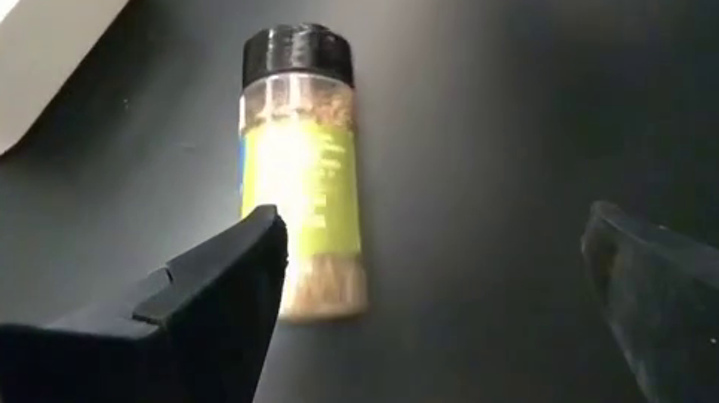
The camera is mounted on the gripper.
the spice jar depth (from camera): 177 mm
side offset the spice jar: 44 mm to the left
